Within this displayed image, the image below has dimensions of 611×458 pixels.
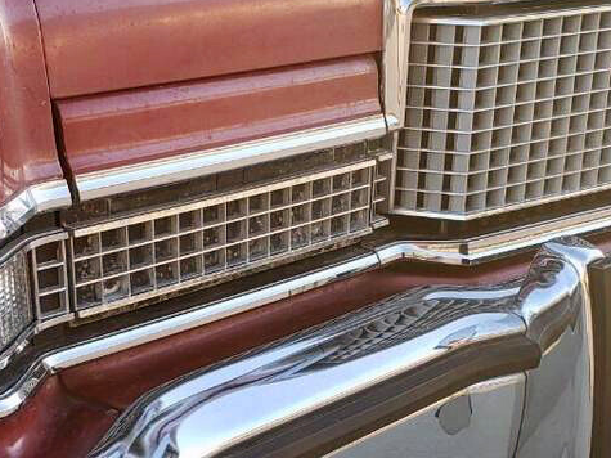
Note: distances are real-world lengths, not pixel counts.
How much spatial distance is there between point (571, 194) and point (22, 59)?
1.00 meters

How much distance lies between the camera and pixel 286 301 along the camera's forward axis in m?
1.67

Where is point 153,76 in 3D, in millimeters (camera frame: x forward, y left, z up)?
(1446, 180, 181)

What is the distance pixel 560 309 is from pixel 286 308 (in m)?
0.38

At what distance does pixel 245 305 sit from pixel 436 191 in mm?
377

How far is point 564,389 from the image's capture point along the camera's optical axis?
1.72m

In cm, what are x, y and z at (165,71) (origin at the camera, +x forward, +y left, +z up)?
(146, 17, 19)

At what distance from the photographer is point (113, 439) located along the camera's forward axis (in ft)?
4.44

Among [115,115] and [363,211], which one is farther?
[363,211]

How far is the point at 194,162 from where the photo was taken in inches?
58.5

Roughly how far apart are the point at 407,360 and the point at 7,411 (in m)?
0.50

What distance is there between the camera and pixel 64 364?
4.76 feet

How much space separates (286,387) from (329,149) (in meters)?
0.38

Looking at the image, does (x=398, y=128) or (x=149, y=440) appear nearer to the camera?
(x=149, y=440)

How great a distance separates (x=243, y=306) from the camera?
162cm

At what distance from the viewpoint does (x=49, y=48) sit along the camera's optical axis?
1351 mm

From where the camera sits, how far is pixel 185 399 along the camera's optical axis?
1.41 meters

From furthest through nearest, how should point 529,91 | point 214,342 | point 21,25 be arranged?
point 529,91 → point 214,342 → point 21,25

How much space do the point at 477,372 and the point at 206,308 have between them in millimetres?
366

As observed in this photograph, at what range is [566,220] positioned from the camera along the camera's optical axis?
198 cm

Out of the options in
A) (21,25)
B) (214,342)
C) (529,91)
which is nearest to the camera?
(21,25)

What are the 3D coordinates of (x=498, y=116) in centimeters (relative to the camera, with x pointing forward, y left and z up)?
(185, -29, 17)

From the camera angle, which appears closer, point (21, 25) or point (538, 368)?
point (21, 25)
